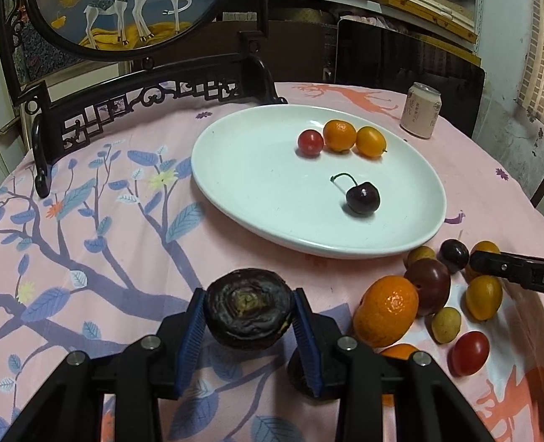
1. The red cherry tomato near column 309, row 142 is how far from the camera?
26.9 cm
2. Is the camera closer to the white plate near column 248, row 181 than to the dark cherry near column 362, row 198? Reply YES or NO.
NO
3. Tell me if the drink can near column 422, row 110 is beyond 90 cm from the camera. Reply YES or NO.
NO
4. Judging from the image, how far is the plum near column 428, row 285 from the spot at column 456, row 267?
6.1 cm
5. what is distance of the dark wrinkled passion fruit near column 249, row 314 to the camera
10.1 cm
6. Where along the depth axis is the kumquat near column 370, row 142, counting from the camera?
28.1 cm
